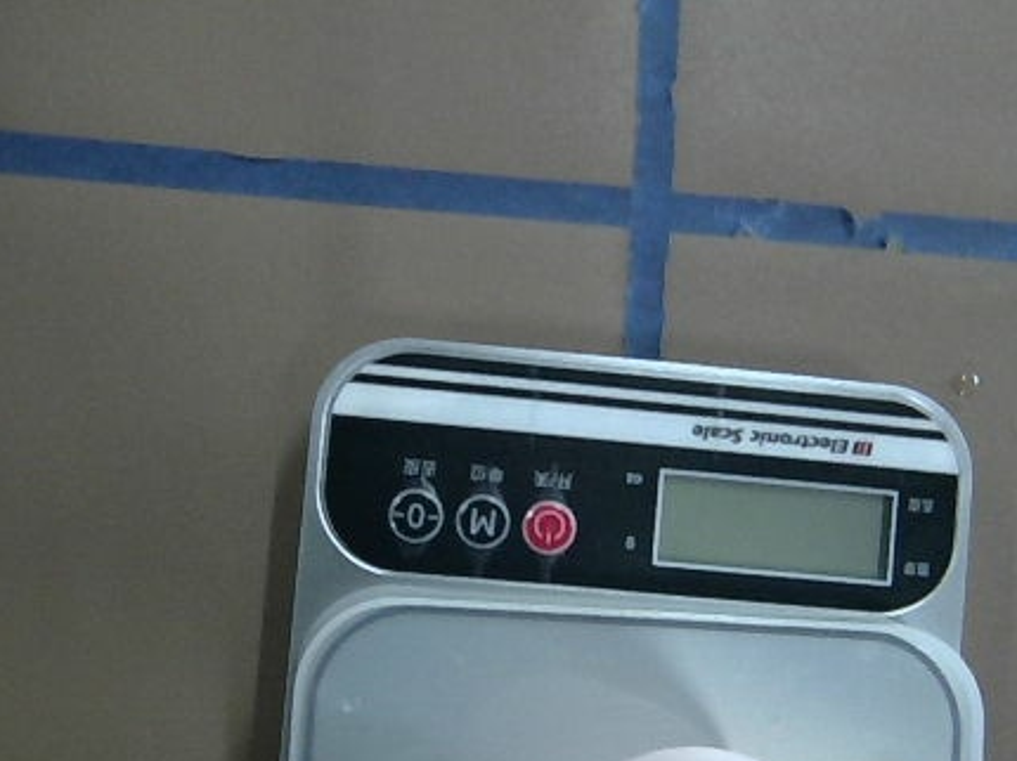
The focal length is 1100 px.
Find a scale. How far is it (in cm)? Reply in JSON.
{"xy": [580, 561], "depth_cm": 24.1}
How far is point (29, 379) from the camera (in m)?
0.252
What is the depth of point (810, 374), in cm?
26.8
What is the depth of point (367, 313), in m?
0.259
